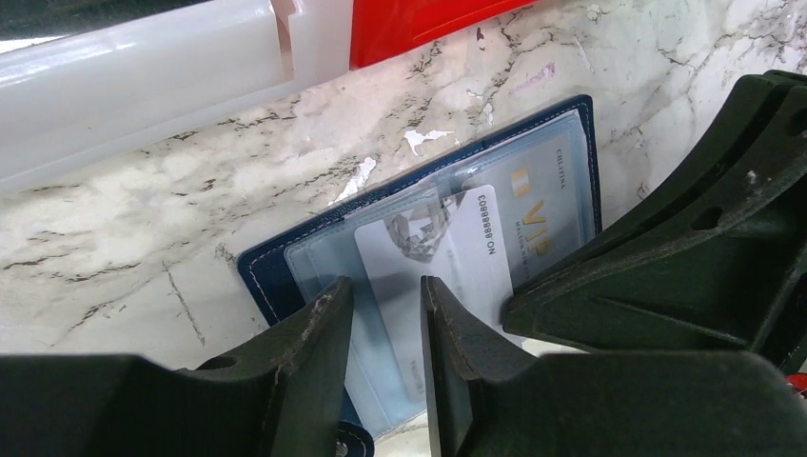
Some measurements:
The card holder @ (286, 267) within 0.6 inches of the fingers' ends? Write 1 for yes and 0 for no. 0
